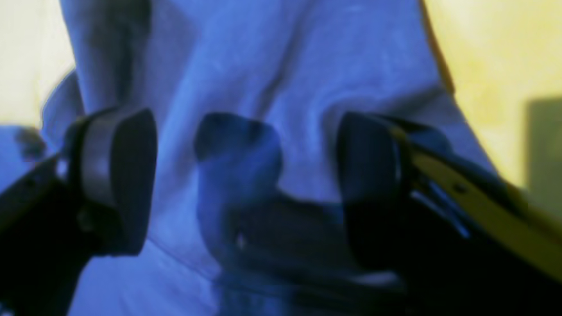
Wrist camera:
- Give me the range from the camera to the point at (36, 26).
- 18.1 cm
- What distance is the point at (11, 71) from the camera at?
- 19.0 cm
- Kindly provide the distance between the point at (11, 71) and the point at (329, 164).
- 19.9 cm
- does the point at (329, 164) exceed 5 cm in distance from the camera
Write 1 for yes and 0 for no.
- 1
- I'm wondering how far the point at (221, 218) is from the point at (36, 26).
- 16.2 cm
